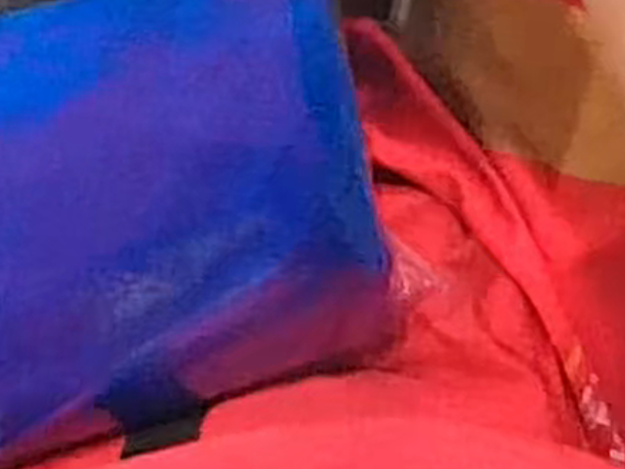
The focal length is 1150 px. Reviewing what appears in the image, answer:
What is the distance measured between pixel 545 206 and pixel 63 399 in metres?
0.21

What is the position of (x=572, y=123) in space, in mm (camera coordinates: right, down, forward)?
(106, -46, 475)

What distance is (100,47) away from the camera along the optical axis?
371mm

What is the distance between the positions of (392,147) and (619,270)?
11.1 cm

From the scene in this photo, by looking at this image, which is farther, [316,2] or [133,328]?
[133,328]

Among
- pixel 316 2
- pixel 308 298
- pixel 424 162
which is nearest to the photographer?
pixel 316 2

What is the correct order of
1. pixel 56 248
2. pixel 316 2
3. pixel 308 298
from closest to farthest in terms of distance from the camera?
pixel 316 2, pixel 56 248, pixel 308 298

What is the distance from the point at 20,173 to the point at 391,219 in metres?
0.19

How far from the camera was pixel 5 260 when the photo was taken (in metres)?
0.41

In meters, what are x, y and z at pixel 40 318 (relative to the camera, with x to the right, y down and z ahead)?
(-0.101, 0.031, 0.426)

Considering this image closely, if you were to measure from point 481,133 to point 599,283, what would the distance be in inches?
3.36

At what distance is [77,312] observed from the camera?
429 mm

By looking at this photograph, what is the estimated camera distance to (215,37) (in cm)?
37.4

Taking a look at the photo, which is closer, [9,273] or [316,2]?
[316,2]

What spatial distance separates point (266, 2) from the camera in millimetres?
368

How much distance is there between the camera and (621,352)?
0.53m

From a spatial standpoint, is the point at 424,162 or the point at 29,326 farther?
the point at 424,162

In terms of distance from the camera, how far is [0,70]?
0.36 m

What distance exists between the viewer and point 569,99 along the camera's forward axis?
47.3cm

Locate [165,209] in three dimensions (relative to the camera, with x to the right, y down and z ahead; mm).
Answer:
(-53, -9, 413)

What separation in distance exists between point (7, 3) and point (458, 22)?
0.21m

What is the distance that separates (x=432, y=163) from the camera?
50.5 centimetres

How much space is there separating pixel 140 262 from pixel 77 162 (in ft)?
0.16
